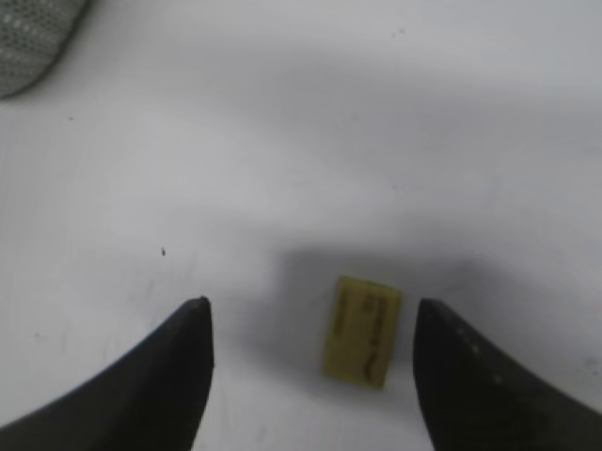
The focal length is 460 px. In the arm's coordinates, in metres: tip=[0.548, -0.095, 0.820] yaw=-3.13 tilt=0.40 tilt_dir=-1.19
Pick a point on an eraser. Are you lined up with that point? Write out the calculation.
Eraser: at (362, 332)
Spot straight below the gripper: (326, 312)
Error right in the picture ≈ 0.013 m
Error up in the picture ≈ -0.005 m
Picture right, in the arm's axes = (cos(yaw), sin(yaw)) = (cos(-3.13), sin(-3.13)) = (-1.000, -0.012)
Picture up, in the arm's axes = (-sin(yaw), cos(yaw)) = (0.012, -1.000)
Move = error right × picture right + error up × picture up = 0.013 × (-1.000, -0.012) + (-0.005) × (0.012, -1.000) = (-0.013, 0.005) m
Target = tip + move = (0.548, -0.095) + (-0.013, 0.005) = (0.535, -0.090) m
Distance to move = √((-0.013)² + 0.005²) = 0.014 m
Lined up (within 0.02 m)? 0.014 < 0.02, so yes
